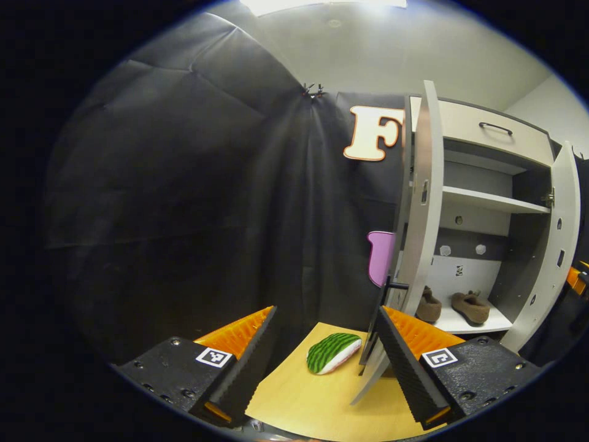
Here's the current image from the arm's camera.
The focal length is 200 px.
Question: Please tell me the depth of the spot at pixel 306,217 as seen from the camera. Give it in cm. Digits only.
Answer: 102.2

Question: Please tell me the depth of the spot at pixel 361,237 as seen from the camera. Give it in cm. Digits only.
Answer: 94.4

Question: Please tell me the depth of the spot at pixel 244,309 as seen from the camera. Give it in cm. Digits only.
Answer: 58.9

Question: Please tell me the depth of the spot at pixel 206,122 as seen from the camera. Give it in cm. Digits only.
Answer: 32.8

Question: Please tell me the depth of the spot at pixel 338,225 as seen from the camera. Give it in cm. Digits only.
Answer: 99.4

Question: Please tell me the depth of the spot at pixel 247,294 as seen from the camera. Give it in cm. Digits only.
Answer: 60.8

